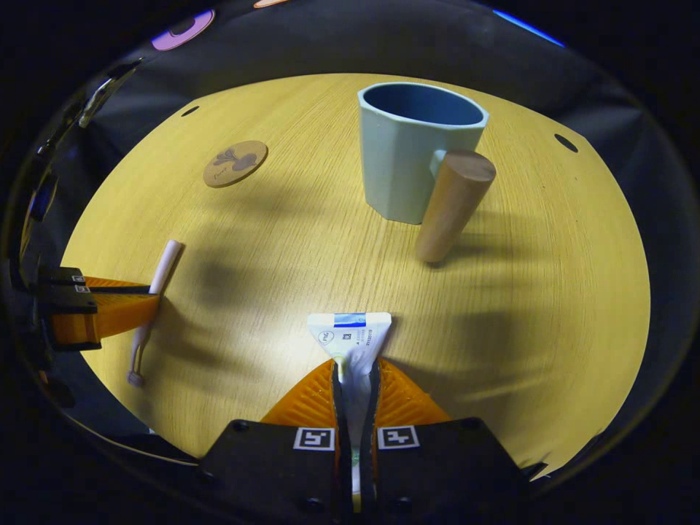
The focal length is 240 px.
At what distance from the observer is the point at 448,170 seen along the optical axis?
2.96 inches

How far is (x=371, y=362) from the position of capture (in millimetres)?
127

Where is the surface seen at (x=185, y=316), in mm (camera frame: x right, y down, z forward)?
(-145, 53, 163)

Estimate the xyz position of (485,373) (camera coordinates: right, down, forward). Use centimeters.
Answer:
(9.5, 8.8, 12.6)

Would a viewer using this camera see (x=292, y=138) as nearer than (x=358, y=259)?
No

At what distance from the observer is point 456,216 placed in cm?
9.4

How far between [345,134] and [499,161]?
18.2cm

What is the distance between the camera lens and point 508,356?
128mm

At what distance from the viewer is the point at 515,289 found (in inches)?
5.82

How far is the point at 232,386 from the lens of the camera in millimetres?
138

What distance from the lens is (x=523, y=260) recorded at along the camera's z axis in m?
0.156

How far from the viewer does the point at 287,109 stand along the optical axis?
0.913ft

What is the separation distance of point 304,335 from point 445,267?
11.5 cm

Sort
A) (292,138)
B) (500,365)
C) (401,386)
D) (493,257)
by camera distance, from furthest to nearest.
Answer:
1. (292,138)
2. (493,257)
3. (500,365)
4. (401,386)

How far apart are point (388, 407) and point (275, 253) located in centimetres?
14.5

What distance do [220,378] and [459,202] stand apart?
204mm

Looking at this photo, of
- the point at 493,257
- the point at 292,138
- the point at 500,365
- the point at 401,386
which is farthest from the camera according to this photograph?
the point at 292,138

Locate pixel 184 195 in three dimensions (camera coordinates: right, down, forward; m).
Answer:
(-0.200, -0.093, 0.219)

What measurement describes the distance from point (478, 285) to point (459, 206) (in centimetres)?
9.3

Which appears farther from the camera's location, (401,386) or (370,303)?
(370,303)

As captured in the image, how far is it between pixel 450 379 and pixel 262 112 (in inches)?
17.63

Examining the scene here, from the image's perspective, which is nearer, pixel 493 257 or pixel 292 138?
pixel 493 257

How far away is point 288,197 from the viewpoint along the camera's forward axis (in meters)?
0.199
